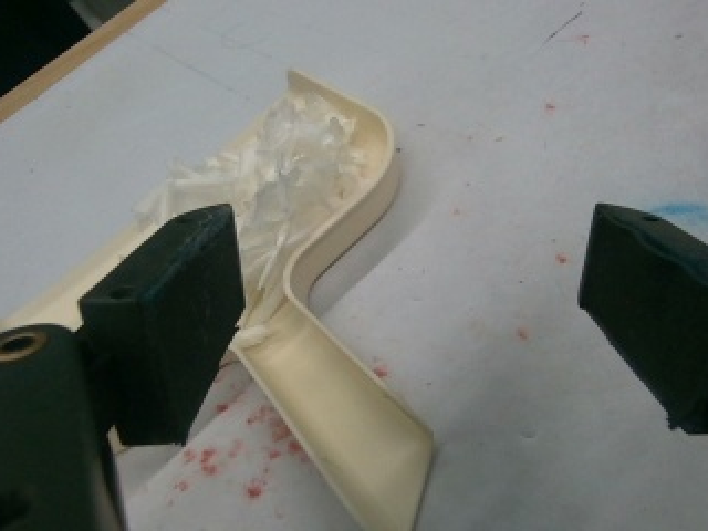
viewer distance to the shreds at pixel (275, 180) (centimeters):
16
viewer distance to the spot at (467, 248) (centimeters):
17
viewer distance to the spot at (441, 25) (centimeters):
24
viewer distance to the spot at (678, 76) (centimeters):
17
